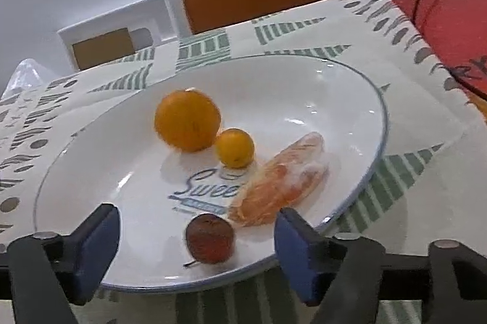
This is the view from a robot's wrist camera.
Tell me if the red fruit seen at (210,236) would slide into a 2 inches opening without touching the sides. yep
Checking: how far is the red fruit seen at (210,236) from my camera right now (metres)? I'd estimate 0.206 metres.
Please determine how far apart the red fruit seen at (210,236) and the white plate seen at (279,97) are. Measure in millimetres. ~127 millimetres
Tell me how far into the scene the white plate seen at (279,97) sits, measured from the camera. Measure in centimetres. Close to 30.3 centimetres.
